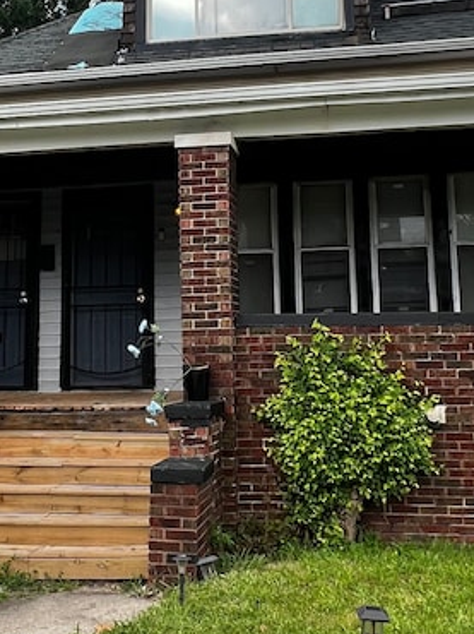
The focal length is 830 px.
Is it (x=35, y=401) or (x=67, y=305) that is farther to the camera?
(x=67, y=305)

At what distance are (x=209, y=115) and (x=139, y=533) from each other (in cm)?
303

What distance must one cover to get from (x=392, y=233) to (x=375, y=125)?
6.99ft

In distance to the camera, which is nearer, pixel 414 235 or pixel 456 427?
pixel 456 427

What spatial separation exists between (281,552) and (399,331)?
5.67 ft

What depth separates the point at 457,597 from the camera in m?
4.58

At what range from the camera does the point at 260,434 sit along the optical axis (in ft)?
20.1

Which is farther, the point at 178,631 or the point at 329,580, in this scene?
the point at 329,580

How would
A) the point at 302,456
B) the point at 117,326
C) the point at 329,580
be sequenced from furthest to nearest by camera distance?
the point at 117,326
the point at 302,456
the point at 329,580

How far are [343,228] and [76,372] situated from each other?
314 cm

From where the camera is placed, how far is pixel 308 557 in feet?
17.9

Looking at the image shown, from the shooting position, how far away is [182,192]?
6283 millimetres

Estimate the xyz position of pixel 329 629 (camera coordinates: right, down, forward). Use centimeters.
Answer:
(43, 144, 407)

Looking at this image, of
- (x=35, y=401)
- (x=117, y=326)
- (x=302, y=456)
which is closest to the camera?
(x=302, y=456)

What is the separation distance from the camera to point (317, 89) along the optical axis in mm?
6035

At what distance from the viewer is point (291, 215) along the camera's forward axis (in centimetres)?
832

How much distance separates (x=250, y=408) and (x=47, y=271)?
3570 millimetres

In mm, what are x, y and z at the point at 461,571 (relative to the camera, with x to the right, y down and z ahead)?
(1296, 1457, 5070)

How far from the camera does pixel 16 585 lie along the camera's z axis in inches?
209

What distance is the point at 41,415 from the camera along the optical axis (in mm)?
7055

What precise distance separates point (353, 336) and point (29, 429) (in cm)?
282

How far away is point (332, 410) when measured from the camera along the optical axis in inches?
228

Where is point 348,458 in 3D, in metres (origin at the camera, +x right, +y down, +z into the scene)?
(0.74, 0.93, 5.75)
